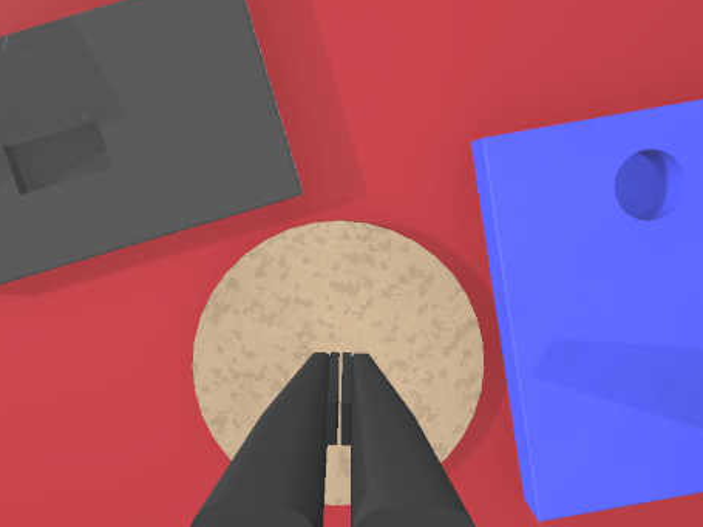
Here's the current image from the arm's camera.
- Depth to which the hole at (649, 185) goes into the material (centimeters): 1.3
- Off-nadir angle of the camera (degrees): 7
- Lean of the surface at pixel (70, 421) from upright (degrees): 90
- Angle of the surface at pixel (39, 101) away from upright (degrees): 90
